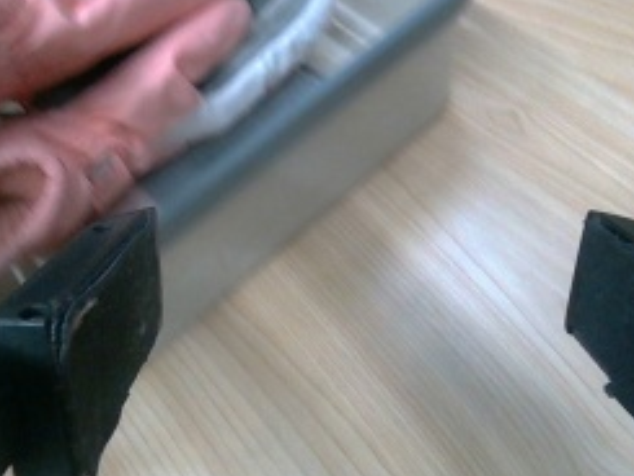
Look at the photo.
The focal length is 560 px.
I need to know: is the spot at pixel (304,474) over 0.1 m from the camera?
Options: No | Yes
=> Yes
How far apart are the spot at pixel (304,474) and the spot at pixel (474,125) in real space, point to point?
Options: 0.340 m | 0.095 m | 0.180 m
=> 0.180 m
The spot at pixel (518,247) is how far from the camera?
Options: 0.426 m | 0.730 m | 0.249 m
=> 0.249 m
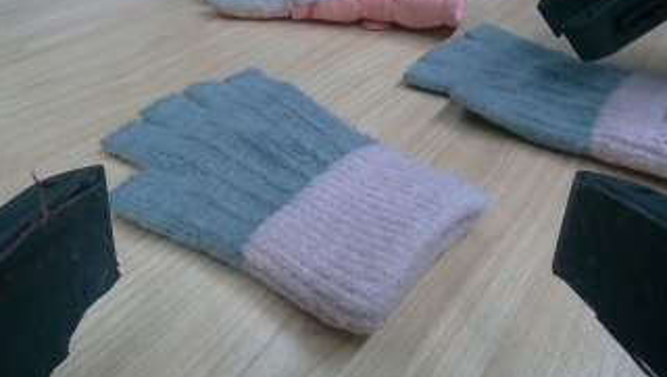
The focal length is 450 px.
I need to know: is the spot at pixel (547,369) over 0.071 m from the camera?
Options: Yes | No
=> Yes
How far apart are the spot at pixel (369,61) and the spot at pixel (59,215) in real space, point to point?
Options: 0.170 m | 0.246 m
=> 0.246 m
The spot at pixel (372,369) is how far from the camera?
Options: 0.066 m | 0.135 m | 0.094 m
=> 0.135 m
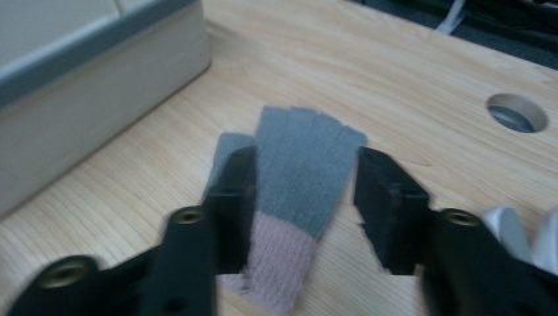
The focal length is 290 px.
I need to know: is the spot at pixel (245,69) over 0.57 m from the camera?
Options: Yes | No
=> No
How far apart are the spot at pixel (337,265) and the spot at pixel (313,23) in real space, point to point?
Options: 0.282 m | 0.131 m | 0.061 m | 0.028 m
=> 0.282 m
The spot at pixel (313,23) is how far from the camera?
Options: 0.345 m | 0.220 m
=> 0.345 m
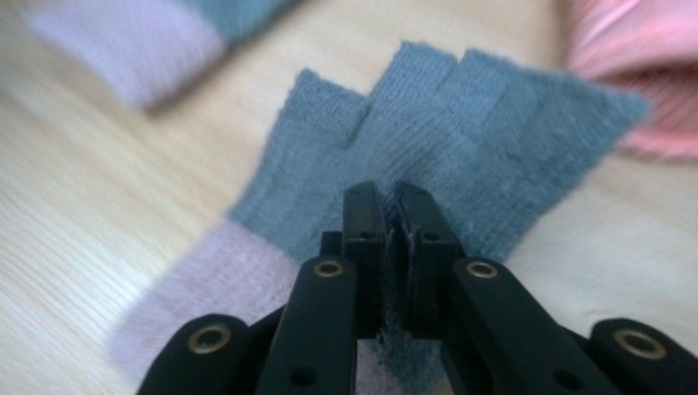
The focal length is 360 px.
I need to know: is the spot at pixel (631,252) over 0.06 m from the camera?
Options: Yes | No
=> Yes
How far apart are the spot at pixel (631,252) and the spot at pixel (191,129) in real space, point to point?
Options: 0.089 m | 0.181 m
=> 0.181 m
The spot at pixel (315,58) is how far from the camera?
Options: 0.394 m | 0.173 m | 0.261 m | 0.595 m
=> 0.173 m
